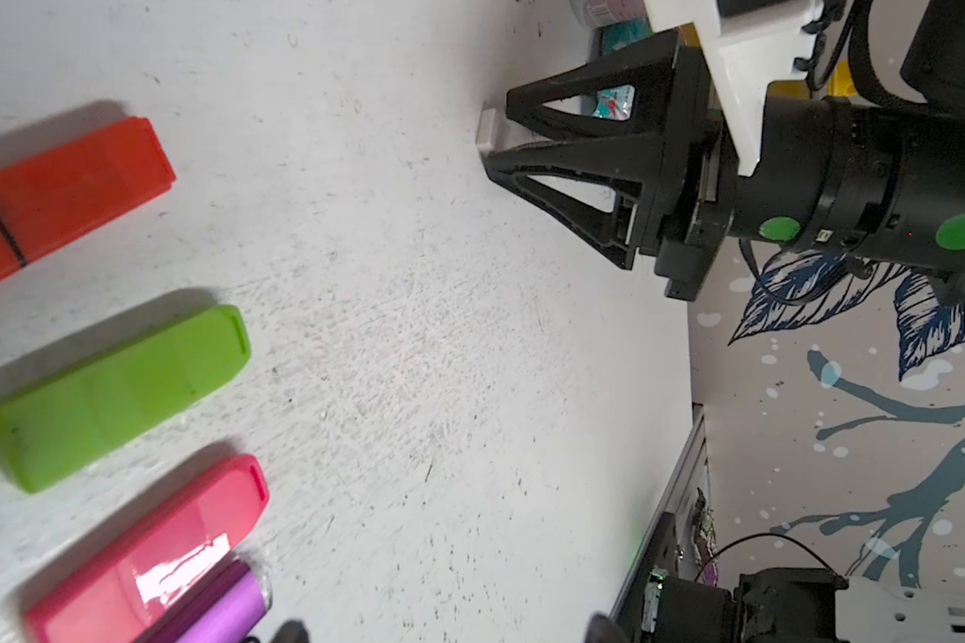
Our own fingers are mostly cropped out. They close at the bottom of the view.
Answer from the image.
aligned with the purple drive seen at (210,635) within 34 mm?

No.

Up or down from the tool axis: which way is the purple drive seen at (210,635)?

Move down.

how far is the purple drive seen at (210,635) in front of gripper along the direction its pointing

Still 35 mm.

